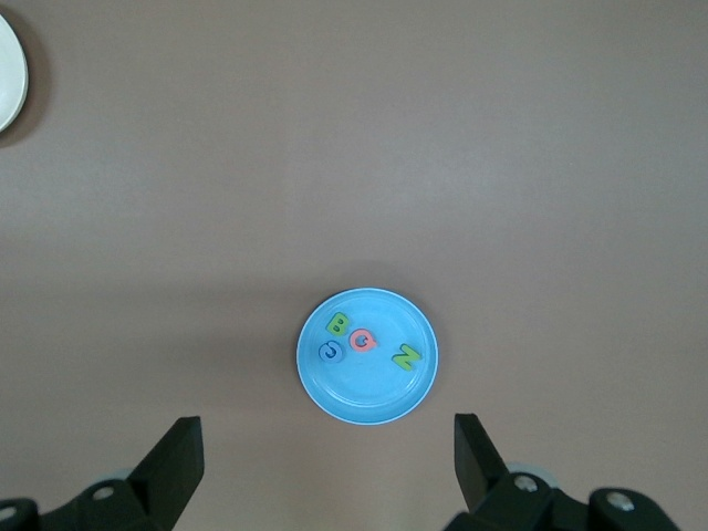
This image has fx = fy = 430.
Which sits in front relative to the camera, the spot at (x=17, y=191) or the spot at (x=153, y=511)?
Answer: the spot at (x=153, y=511)
Please determine how far apart the spot at (x=552, y=285) and the spot at (x=17, y=191) are. Give it in mm.
Answer: 772 millimetres
What's the range from the camera to the spot at (x=552, y=285), in mm?
Answer: 607 millimetres
Please verify whether the lens is less than 300 millimetres from the spot at (x=495, y=169).
Answer: no
What's the distance from my viewpoint to the spot at (x=540, y=175), in mm?
Answer: 590 millimetres
Please report the distance between the lens and the spot at (x=439, y=497). Give it in mm.
Answer: 643 millimetres
What distance separates the spot at (x=495, y=169) from the spot at (x=404, y=156), in mm?
Answer: 127 millimetres
